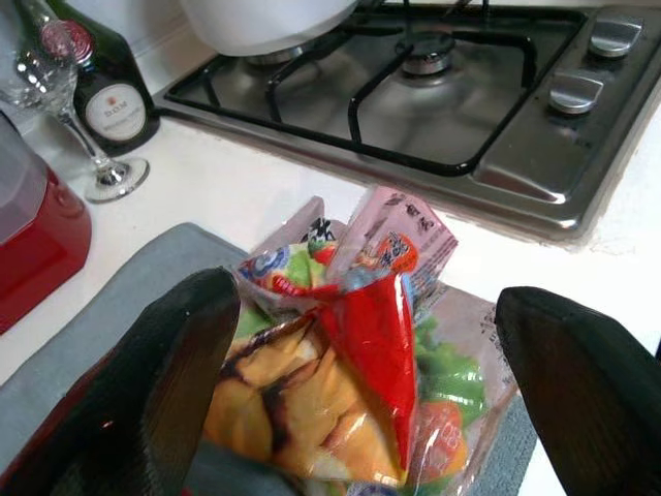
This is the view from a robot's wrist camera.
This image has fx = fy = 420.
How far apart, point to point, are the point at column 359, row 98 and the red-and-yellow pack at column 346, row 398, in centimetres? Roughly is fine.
29
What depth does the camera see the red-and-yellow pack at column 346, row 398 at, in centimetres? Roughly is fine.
15
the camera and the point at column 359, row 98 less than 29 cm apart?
No.
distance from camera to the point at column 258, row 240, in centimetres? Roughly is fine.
32
